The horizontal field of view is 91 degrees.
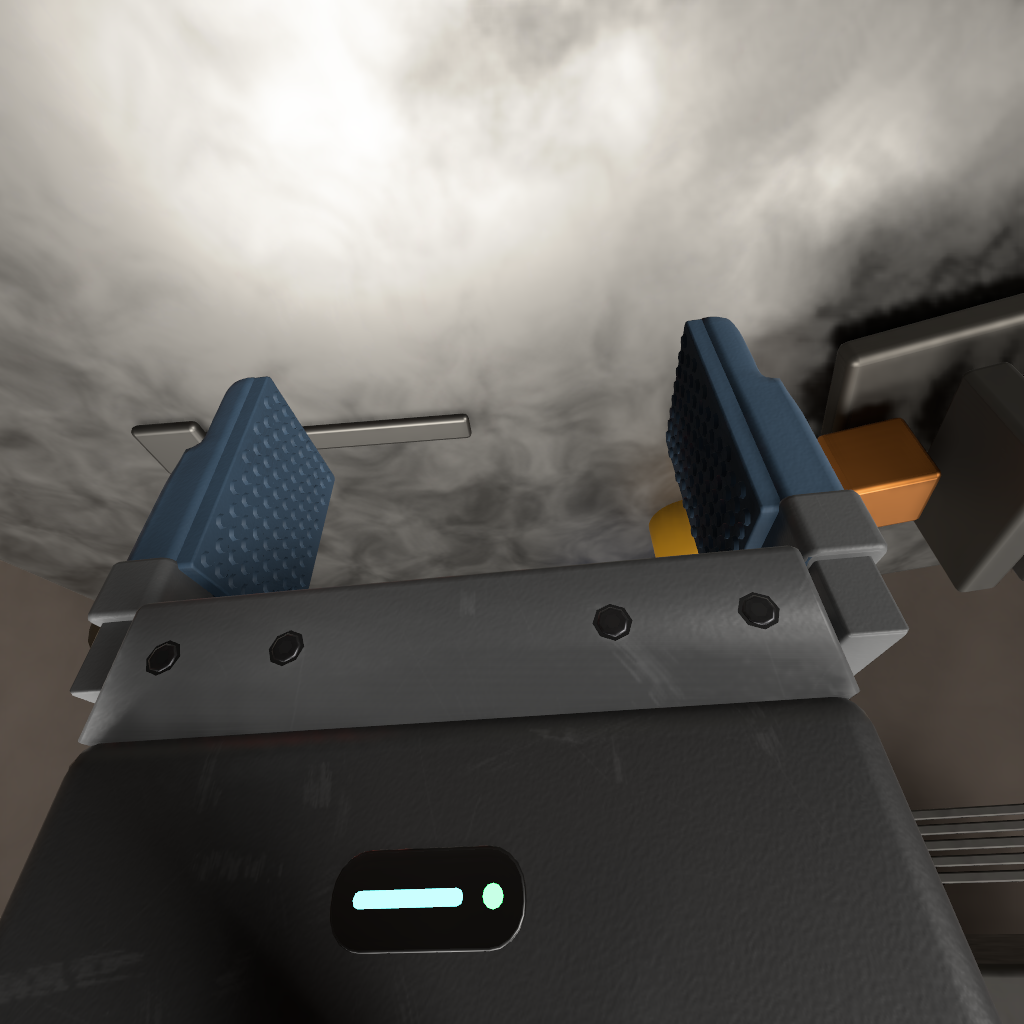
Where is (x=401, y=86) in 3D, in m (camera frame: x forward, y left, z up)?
(0.216, 0.048, 0.183)

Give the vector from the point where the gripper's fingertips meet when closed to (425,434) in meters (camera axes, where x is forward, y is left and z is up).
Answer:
(0.243, 0.057, 0.031)

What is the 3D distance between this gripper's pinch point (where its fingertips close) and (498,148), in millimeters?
179

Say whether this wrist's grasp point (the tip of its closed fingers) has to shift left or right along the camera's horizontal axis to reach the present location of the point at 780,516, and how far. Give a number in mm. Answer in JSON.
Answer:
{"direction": "right", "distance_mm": 49}

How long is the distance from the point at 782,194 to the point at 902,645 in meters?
2.05

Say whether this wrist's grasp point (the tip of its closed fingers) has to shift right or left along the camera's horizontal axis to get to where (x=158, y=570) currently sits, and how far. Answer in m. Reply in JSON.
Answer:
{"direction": "left", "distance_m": 0.053}

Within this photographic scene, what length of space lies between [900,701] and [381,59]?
215.6 centimetres

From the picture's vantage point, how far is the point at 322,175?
24.2 cm

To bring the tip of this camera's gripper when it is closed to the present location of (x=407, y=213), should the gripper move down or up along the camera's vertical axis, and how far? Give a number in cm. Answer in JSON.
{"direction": "up", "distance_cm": 12.7}

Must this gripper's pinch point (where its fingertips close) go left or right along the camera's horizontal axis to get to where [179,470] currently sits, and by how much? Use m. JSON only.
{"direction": "left", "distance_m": 0.060}

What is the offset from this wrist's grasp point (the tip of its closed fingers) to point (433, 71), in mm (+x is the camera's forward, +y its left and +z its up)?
(84, 26, 160)

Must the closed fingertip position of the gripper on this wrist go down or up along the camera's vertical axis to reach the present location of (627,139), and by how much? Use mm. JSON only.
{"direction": "up", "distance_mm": 148}

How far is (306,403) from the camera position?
355 mm

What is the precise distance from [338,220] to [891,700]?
83.59 inches

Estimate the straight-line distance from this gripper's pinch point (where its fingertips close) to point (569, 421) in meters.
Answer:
0.26

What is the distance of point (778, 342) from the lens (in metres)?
0.33

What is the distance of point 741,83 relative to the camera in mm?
218

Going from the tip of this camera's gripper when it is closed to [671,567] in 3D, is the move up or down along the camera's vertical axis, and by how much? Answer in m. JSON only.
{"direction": "down", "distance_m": 0.033}

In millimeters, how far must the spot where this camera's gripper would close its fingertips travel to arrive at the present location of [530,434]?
260

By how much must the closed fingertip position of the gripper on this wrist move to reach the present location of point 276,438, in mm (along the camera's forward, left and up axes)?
(-11, 48, -9)
